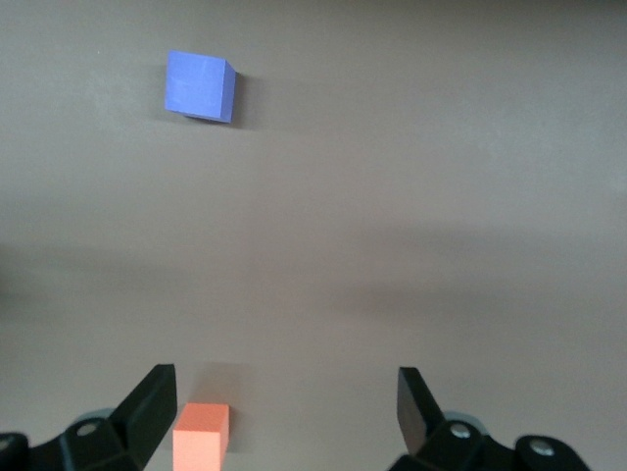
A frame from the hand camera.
Question: From the camera, how far is point (569, 315)? Tell me briefly.
Answer: Looks like 0.533 meters.

Question: Camera distance of the purple block @ (201, 85)? Tell me briefly.
Answer: Maybe 0.397 meters.

Question: Verify: point (441, 49) has smaller depth from the camera than point (137, 403).
Answer: nope

Question: From where the camera is, is point (549, 452) the more distant one compared to the orange block @ (201, 433)?
Answer: nope

Question: What's the spatial distance between the orange block @ (201, 433) and the purple block @ (201, 85)? Tell me briefly.
Answer: My estimate is 0.423 meters.

Question: How far away does point (12, 314) sit from the point where this was shot? Tell me briefly.
Answer: Looks like 0.503 meters.

Question: Camera distance of point (547, 63)? Tell me briefly.
Answer: Point (547, 63) sits about 0.462 meters away.

Question: Camera-to-point (550, 88) range? Tell me briefly.
Answer: Maybe 0.468 meters.

